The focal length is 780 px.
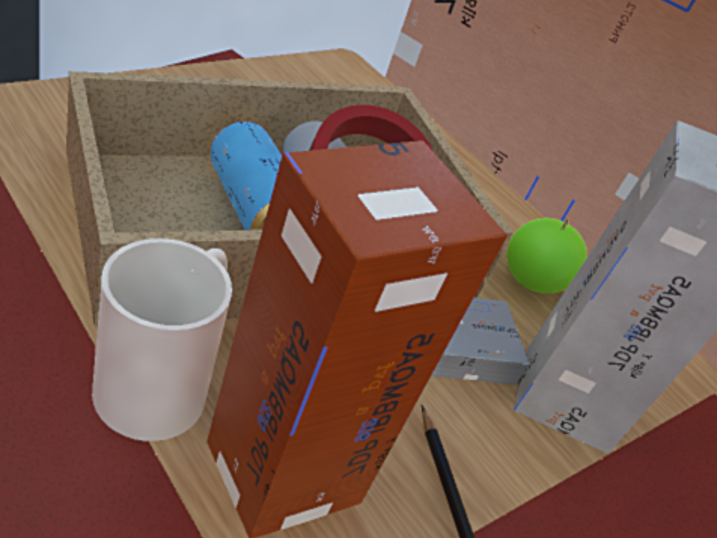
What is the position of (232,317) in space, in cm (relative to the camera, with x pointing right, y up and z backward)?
(-9.0, -3.4, -54.7)

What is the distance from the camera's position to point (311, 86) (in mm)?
670

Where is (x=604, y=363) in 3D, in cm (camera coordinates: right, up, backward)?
(15.6, -6.1, -51.4)

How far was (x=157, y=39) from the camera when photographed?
2.26m

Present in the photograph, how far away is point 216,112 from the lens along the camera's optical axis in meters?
0.65

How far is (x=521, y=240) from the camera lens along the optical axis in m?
0.65

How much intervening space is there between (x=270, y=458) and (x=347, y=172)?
152 mm

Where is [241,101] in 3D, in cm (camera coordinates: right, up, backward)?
(-9.9, 14.1, -65.1)

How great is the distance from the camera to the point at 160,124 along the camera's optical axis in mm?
637

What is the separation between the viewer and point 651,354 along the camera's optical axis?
49.9 centimetres

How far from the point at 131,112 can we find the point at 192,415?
11.08 inches

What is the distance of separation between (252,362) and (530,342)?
29.9cm

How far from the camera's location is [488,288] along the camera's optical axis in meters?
0.66

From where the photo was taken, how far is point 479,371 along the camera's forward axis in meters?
0.56

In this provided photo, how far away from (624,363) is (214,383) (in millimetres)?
262

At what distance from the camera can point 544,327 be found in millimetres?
587
